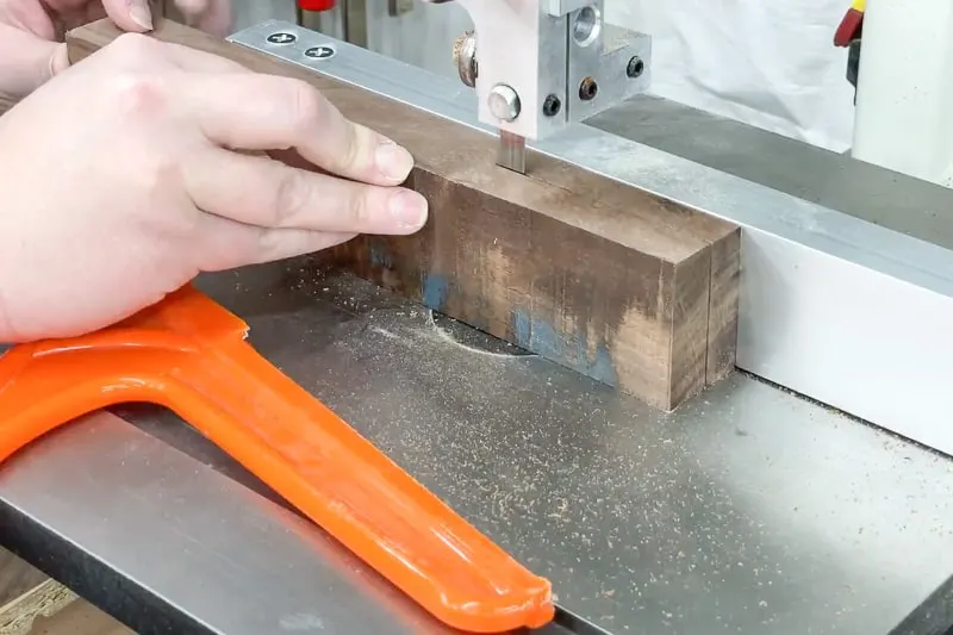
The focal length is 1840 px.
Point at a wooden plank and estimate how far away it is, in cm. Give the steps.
Position in the image: (534, 249)
Edges: (91, 25), (734, 349)
Span in the image = sqrt((734 - 91)^2 + (349 - 25)^2) = 720 px
Real span ≈ 28.0 cm
Distance from the camera = focal length * real span / span in the image = 1840 * 28.0 / 720 = 71.6 cm
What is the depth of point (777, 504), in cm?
65.8
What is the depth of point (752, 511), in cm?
65.5
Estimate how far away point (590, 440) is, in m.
0.687
